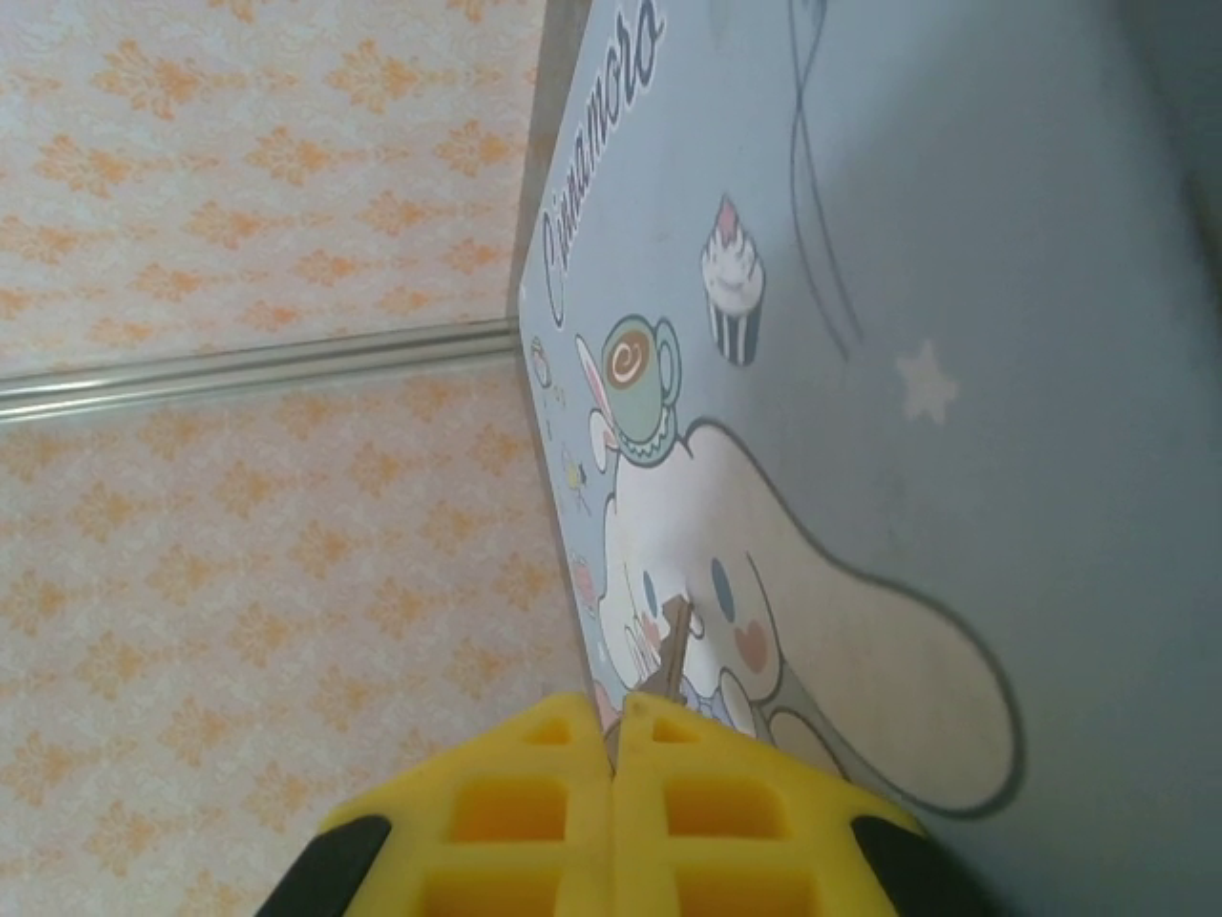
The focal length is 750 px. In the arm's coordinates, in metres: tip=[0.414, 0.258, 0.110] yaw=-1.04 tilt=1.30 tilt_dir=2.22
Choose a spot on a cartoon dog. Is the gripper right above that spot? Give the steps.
Cartoon dog: at (800, 575)
Going straight down, the gripper lands at: (791, 693)
Gap right in the image ≈ -0.004 m
Gap up in the image ≈ 0.016 m
Image right, in the arm's axes = (cos(yaw), sin(yaw)) = (cos(-1.04), sin(-1.04)) = (0.506, -0.862)
Image up, in the arm's axes = (-sin(yaw), cos(yaw)) = (0.862, 0.506)
Move = gap right × image right + gap up × image up = -0.004 × (0.506, -0.862) + 0.016 × (0.862, 0.506) = (0.012, 0.012) m
New position = tip + move = (0.414, 0.258) + (0.012, 0.012) = (0.426, 0.270) m
Distance to move = √(0.012² + 0.012²) = 0.017 m
Lined up (within 0.02 m)? 0.017 < 0.02, so yes
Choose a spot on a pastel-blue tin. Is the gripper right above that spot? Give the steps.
Pastel-blue tin: at (993, 232)
Going straight down, the gripper lands at: (791, 693)
Gap right in the image ≈ 0.009 m
Gap up in the image ≈ 0.063 m
Image right, in the arm's axes = (cos(yaw), sin(yaw)) = (cos(-1.04), sin(-1.04)) = (0.506, -0.862)
Image up, in the arm's axes = (-sin(yaw), cos(yaw)) = (0.862, 0.506)
Move = gap right × image right + gap up × image up = 0.009 × (0.506, -0.862) + 0.063 × (0.862, 0.506) = (0.059, 0.024) m
New position = tip + move = (0.414, 0.258) + (0.059, 0.024) = (0.473, 0.282) m
Distance to move = √(0.059² + 0.024²) = 0.064 m
Lined up (within 0.02 m)? 0.064 ≥ 0.02, so no
